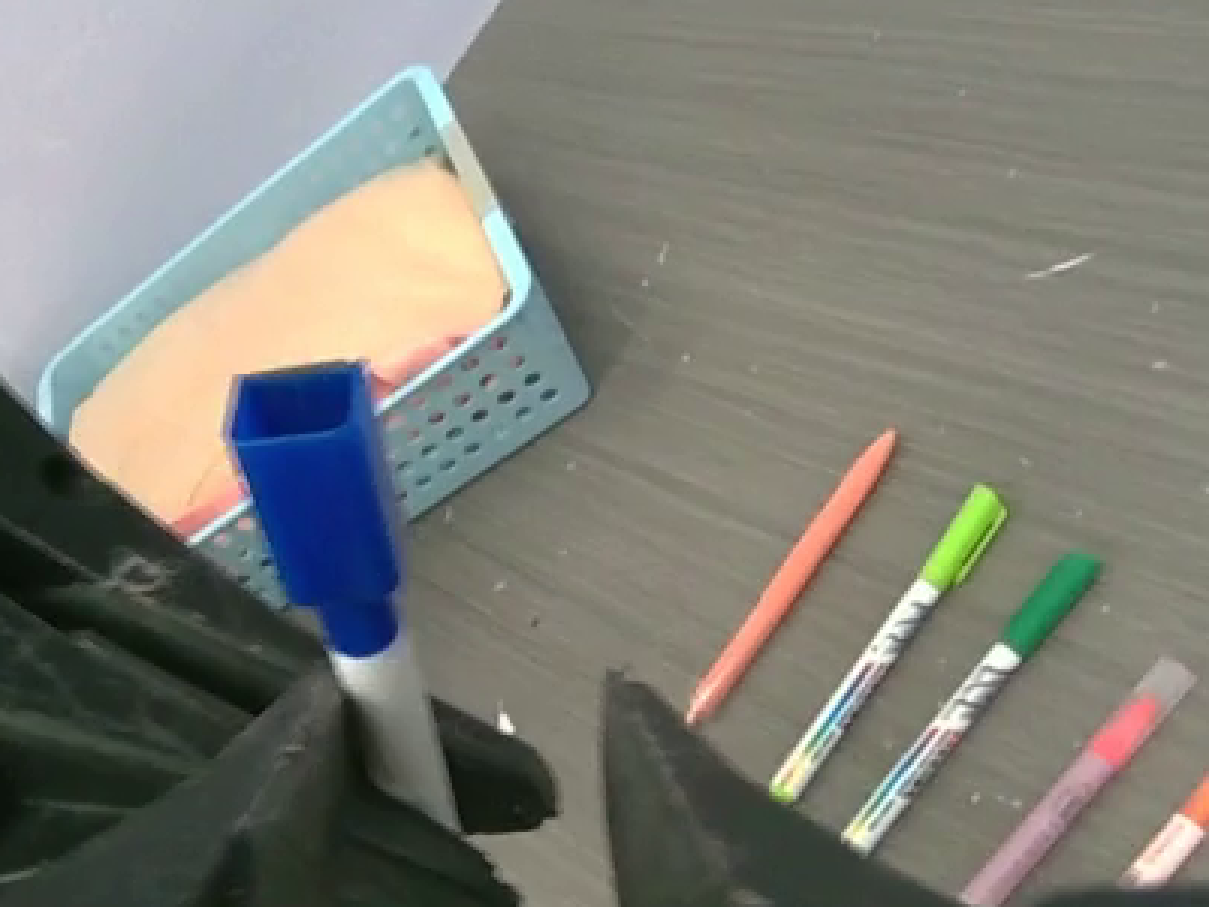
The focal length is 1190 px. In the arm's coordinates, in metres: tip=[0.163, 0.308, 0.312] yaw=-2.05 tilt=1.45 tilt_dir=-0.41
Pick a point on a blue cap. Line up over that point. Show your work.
Blue cap: at (306, 435)
Going straight down, the gripper lands at: (470, 697)
Offset right in the picture ≈ 0.008 m, after correcting for the viewing angle (in raw pixels, the point is left of the landing spot)
Offset up in the picture ≈ 0.008 m
Picture right, in the arm's axes = (cos(yaw), sin(yaw)) = (cos(-2.05), sin(-2.05)) = (-0.461, -0.887)
Picture up, in the arm's axes = (-sin(yaw), cos(yaw)) = (0.887, -0.461)
Move = offset right × picture right + offset up × picture up = 0.008 × (-0.461, -0.887) + 0.008 × (0.887, -0.461) = (0.003, -0.011) m
New position = tip + move = (0.163, 0.308) + (0.003, -0.011) = (0.166, 0.297) m
Distance to move = √(0.003² + (-0.011)²) = 0.011 m
Lined up already (within 0.02 m)? 0.011 < 0.02, so yes
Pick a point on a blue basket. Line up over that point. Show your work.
Blue basket: at (508, 384)
Going straight down, the gripper lands at: (470, 697)
Offset right in the picture ≈ -0.136 m, after correcting for the viewing angle (in raw pixels, the point is right of the landing spot)
Offset up in the picture ≈ 0.285 m
Picture right, in the arm's axes = (cos(yaw), sin(yaw)) = (cos(-2.05), sin(-2.05)) = (-0.461, -0.887)
Picture up, in the arm's axes = (-sin(yaw), cos(yaw)) = (0.887, -0.461)
Move = offset right × picture right + offset up × picture up = -0.136 × (-0.461, -0.887) + 0.285 × (0.887, -0.461) = (0.315, -0.011) m
New position = tip + move = (0.163, 0.308) + (0.315, -0.011) = (0.478, 0.297) m
Distance to move = √(0.315² + (-0.011)²) = 0.315 m
Lined up already (within 0.02 m)? 0.315 ≥ 0.02, so no
